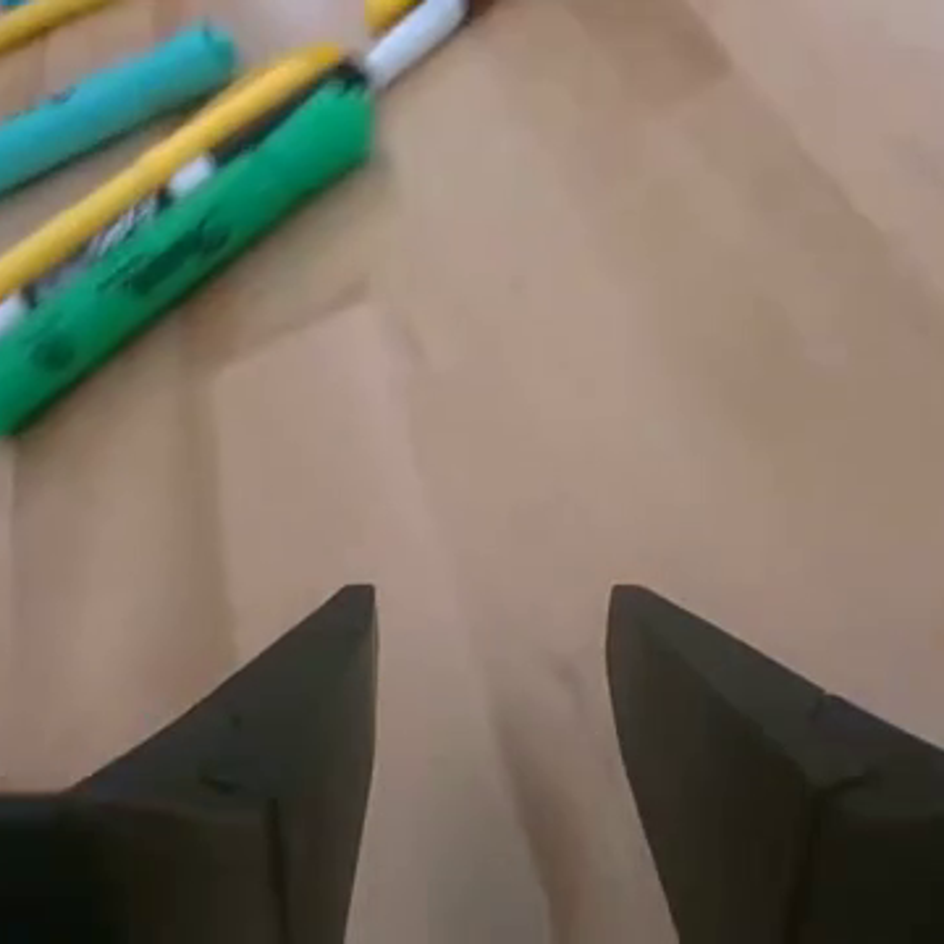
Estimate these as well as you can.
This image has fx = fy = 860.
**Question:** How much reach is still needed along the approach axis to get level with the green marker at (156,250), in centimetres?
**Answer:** 11

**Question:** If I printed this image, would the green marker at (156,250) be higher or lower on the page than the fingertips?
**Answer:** higher

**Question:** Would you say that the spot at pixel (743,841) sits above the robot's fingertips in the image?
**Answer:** no

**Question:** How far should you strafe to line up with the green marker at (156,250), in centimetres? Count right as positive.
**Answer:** -7

